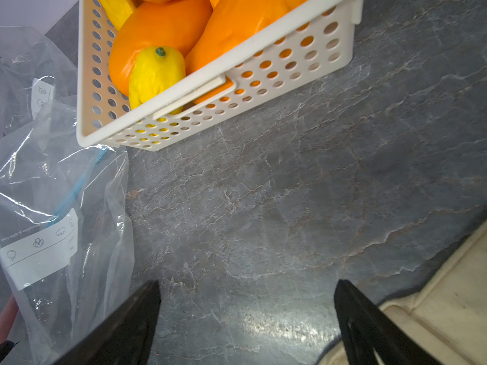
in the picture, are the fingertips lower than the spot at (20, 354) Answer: no
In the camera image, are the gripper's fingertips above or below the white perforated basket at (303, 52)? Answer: below
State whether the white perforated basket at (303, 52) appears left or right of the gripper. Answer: right
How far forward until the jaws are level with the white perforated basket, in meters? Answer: 0.098 m
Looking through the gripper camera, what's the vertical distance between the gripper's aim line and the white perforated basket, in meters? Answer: up by 0.097 m
